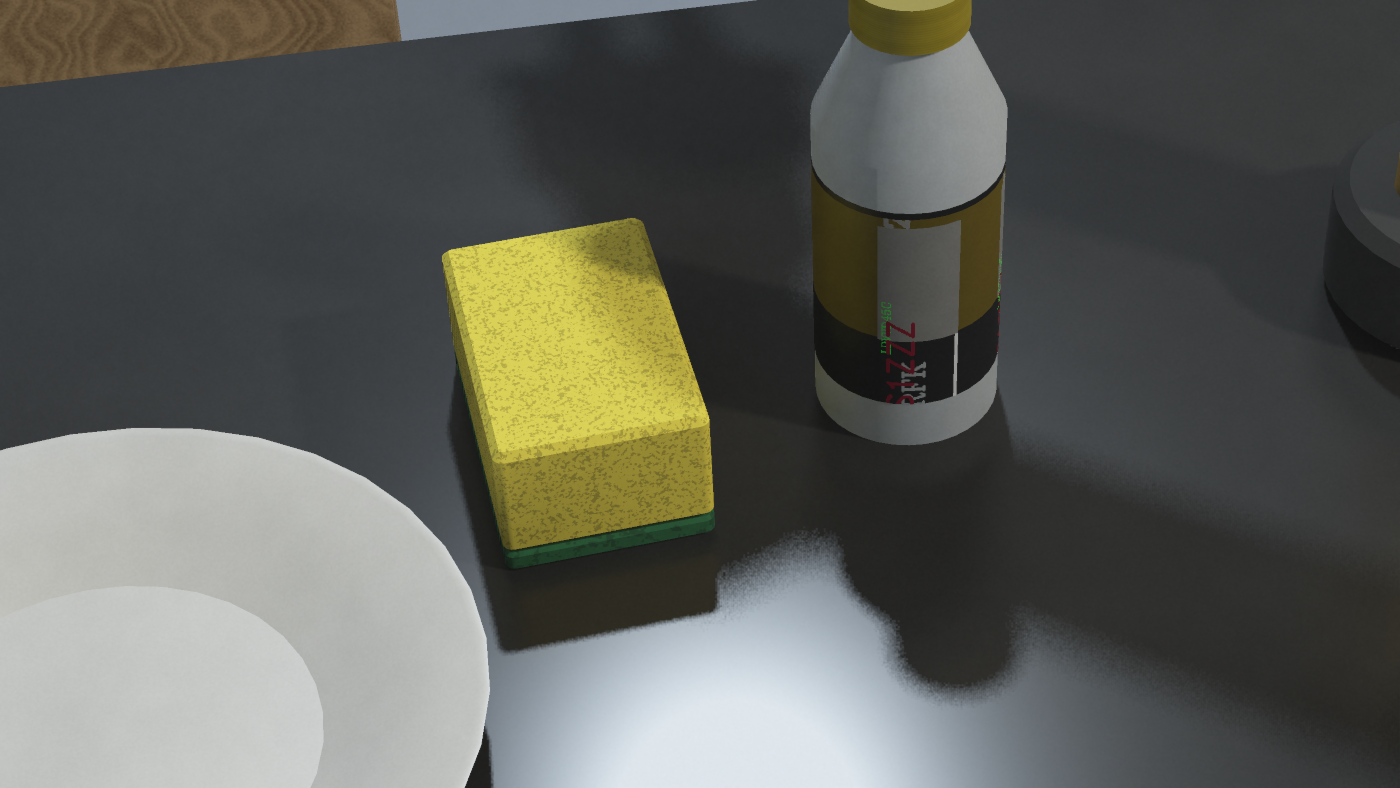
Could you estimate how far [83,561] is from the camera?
0.72m

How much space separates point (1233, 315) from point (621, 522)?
7.45 inches

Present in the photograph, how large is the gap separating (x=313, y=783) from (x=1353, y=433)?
0.29 metres

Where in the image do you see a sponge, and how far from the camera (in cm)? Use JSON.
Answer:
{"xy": [579, 393], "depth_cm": 71.0}

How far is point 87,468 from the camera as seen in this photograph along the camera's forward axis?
732 millimetres

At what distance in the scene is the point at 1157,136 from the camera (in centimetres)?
84.4

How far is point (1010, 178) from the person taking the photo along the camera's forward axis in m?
0.83

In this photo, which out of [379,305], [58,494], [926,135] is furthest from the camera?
[379,305]

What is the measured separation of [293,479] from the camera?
0.72 metres

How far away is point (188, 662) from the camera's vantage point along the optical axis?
27.47 inches

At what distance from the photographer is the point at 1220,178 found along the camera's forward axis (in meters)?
0.83

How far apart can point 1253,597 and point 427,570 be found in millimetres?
207

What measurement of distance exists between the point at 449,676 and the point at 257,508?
8.3cm

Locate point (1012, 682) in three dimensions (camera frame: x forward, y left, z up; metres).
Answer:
(0.687, -0.077, -0.071)

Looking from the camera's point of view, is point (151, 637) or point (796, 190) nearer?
point (151, 637)

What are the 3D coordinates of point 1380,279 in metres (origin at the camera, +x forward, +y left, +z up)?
(0.755, -0.183, 0.031)

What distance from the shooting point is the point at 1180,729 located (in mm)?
674

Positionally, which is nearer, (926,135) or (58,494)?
(926,135)
